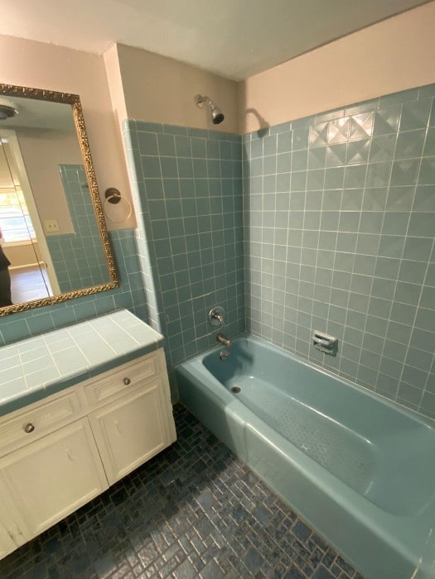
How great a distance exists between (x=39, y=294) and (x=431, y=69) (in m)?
2.01

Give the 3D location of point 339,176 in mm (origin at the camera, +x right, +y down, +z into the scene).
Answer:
(656, -602, 1379)

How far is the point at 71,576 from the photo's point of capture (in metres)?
1.05

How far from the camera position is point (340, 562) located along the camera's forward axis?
103cm

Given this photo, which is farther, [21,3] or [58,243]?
[58,243]

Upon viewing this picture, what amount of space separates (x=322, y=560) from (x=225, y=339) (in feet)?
4.16

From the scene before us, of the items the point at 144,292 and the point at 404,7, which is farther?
the point at 144,292

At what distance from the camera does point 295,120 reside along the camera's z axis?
1479 mm

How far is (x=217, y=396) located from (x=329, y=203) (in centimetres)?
130

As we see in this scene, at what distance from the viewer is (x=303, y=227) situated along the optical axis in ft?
5.29

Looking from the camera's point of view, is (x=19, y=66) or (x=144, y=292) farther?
(x=144, y=292)

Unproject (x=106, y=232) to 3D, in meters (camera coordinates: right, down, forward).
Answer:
(-0.62, -0.31, 1.48)

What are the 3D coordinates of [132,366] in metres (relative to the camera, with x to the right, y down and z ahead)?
(-0.41, 0.38, 1.24)

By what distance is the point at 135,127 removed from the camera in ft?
4.45

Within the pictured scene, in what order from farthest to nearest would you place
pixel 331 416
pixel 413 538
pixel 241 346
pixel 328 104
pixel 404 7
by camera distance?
pixel 241 346
pixel 331 416
pixel 328 104
pixel 404 7
pixel 413 538

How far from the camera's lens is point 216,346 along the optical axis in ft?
6.65

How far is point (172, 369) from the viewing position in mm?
1825

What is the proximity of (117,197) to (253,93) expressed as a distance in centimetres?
107

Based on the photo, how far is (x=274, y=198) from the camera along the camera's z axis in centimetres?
172

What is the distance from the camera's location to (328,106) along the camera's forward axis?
1.34 metres

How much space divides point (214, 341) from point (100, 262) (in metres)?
1.00

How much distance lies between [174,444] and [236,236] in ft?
4.87

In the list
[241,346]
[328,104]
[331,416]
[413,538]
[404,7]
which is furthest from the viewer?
[241,346]
